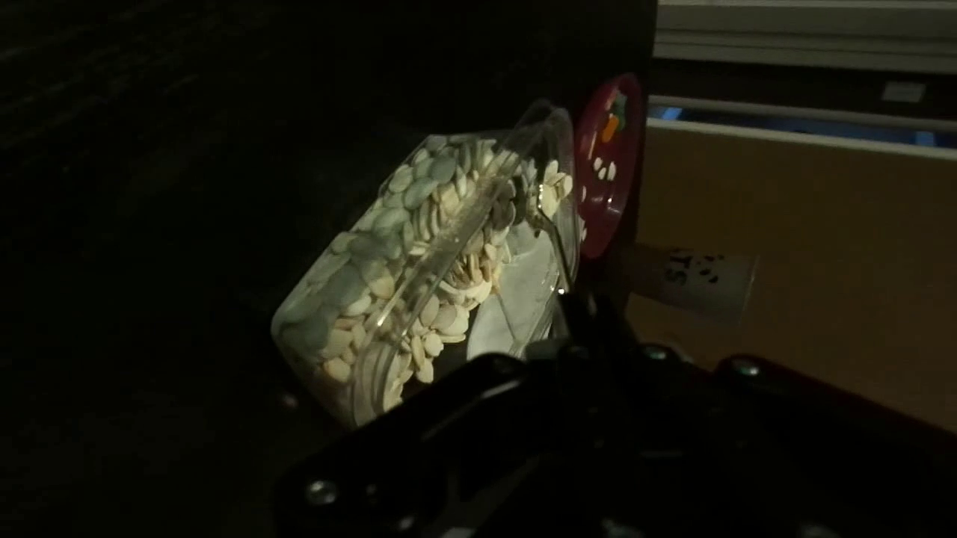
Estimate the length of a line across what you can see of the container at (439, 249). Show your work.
True span: about 17.1 cm
Opposite edges: (331, 412), (571, 132)
Span in pixels = sqrt((571 - 331)^2 + (412 - 132)^2) = 369 px
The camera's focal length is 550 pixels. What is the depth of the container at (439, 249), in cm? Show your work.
Depth = focal length * true span / span in pixels = 550 * 17.1 / 369 = 25.5 cm
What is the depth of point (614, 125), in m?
0.565
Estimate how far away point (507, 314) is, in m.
0.429
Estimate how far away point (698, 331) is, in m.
0.882
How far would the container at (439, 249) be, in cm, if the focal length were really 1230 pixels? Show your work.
Depth = focal length * true span / span in pixels = 1230 * 17.1 / 369 = 57.0 cm
